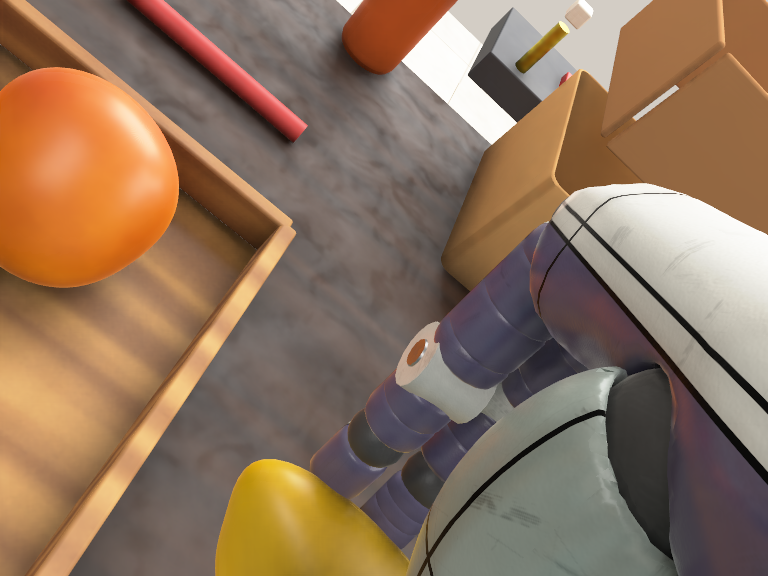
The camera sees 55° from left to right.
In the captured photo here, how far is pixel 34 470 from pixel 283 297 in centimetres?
18.7

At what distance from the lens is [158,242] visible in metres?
0.380

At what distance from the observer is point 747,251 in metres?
0.088

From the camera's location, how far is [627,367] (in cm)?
9.1

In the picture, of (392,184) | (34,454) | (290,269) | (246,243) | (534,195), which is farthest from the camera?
(392,184)

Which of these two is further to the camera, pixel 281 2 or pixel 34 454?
pixel 281 2

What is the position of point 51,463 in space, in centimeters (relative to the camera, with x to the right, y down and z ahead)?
(-13.5, 7.1, 29.8)

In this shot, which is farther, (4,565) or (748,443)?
(4,565)

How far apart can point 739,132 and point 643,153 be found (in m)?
0.053

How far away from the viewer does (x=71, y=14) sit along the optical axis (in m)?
0.455

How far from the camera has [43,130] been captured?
0.282 meters

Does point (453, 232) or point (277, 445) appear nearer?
point (277, 445)

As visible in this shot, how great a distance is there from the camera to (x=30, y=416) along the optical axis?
0.302 m

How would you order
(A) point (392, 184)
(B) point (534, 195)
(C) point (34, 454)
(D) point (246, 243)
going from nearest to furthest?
(C) point (34, 454)
(D) point (246, 243)
(B) point (534, 195)
(A) point (392, 184)

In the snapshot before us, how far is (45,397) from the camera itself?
0.309 metres

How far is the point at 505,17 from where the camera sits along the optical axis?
773 millimetres

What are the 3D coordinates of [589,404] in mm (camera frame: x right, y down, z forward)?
(23, 13, 83)

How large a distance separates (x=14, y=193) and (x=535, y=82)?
21.99 inches

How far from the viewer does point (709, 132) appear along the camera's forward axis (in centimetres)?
42.6

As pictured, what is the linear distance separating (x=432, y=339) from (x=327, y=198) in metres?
0.378

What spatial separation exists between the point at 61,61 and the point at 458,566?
0.361 metres

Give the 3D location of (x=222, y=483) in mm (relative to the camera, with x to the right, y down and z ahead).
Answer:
(-81, 98, 368)

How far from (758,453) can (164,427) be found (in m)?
0.271
